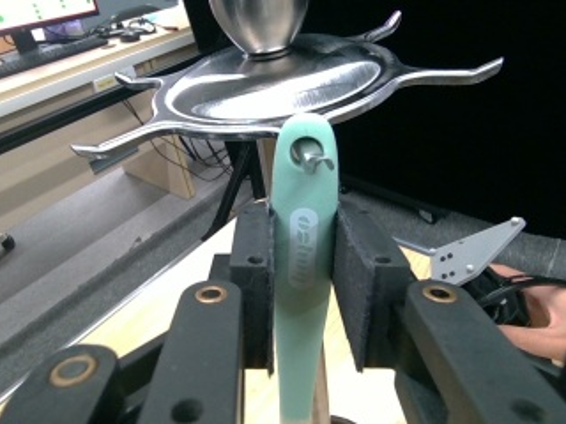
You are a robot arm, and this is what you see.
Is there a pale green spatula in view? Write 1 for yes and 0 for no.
1

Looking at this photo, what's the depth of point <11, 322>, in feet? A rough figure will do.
4 feet

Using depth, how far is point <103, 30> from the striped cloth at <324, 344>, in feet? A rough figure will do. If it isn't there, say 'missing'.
missing

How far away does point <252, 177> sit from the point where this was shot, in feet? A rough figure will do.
6 feet

